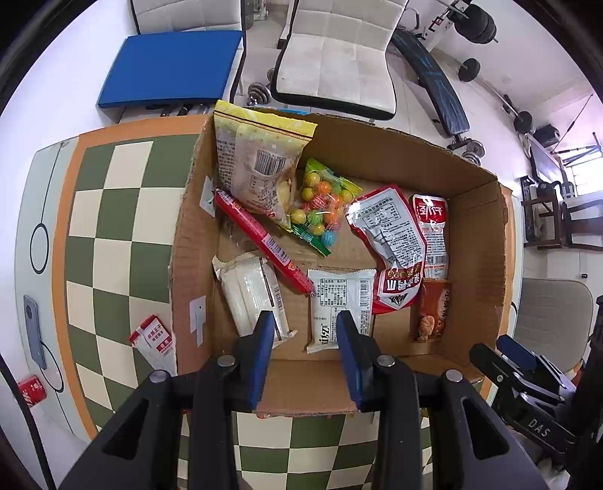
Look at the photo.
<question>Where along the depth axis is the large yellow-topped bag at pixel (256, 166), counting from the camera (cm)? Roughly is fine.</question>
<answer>Roughly 18 cm</answer>
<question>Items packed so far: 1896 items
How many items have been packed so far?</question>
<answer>So far, 1896 items have been packed.</answer>
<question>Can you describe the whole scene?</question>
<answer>A wide-angle view looks down on a table with a green and white checked surface, where an open cardboard box holds several packaged snacks. Black gripper fingers with blue parts reach in from the bottom of the view. Light-coloured chairs and weightlifting equipment can be seen in the room beyond.</answer>
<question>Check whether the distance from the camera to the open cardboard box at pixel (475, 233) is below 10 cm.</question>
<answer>No</answer>
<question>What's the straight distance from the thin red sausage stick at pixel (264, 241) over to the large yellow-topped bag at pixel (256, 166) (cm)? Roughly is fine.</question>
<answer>Roughly 8 cm</answer>
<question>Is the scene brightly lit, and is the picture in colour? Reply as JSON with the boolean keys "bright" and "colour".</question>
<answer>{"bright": true, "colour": true}</answer>
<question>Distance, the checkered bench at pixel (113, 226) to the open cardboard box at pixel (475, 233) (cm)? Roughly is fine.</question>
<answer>Roughly 50 cm</answer>
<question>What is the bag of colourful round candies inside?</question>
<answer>An open cardboard box</answer>
